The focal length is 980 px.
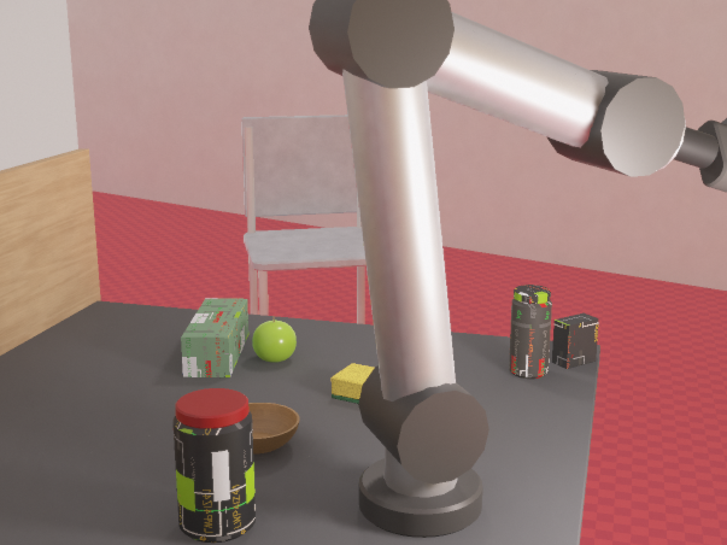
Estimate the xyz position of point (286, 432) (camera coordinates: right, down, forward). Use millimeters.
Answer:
(-99, 206, 1255)

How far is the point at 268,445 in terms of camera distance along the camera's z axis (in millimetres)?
1247

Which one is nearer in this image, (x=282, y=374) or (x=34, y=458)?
(x=34, y=458)

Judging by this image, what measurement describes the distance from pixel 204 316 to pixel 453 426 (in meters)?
0.662

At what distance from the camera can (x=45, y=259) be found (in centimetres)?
173.1

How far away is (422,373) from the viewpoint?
1.051 m

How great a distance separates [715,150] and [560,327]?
48.1 cm

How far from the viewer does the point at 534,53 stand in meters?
1.026

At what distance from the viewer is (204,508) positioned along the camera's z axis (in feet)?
3.451

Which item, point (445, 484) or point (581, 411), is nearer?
point (445, 484)

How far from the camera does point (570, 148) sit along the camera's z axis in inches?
44.48

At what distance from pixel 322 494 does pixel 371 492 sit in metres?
0.090

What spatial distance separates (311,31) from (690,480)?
200.2 cm

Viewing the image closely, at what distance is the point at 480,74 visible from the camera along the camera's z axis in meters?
0.991

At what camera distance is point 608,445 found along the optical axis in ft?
9.164

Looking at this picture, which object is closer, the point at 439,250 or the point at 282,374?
the point at 439,250

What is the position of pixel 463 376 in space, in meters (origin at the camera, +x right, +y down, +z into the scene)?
(0.157, 0.164, 1.533)
